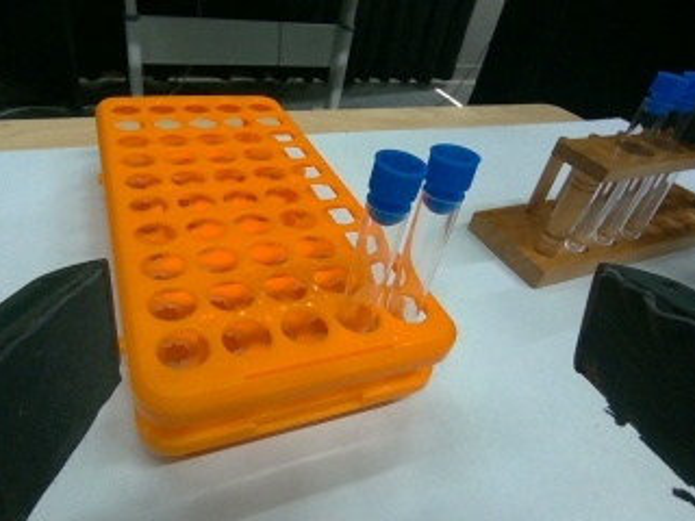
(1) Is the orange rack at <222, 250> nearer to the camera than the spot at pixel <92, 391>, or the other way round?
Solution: spot at pixel <92, 391>
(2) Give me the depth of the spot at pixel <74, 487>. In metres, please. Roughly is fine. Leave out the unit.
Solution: 0.16
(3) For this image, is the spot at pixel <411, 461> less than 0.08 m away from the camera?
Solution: no
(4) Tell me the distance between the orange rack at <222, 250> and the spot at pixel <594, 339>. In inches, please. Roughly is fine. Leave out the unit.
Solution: 6
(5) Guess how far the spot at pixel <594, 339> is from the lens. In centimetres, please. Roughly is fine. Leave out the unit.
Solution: 9
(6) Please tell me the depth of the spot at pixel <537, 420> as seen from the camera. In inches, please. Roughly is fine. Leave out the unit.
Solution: 9
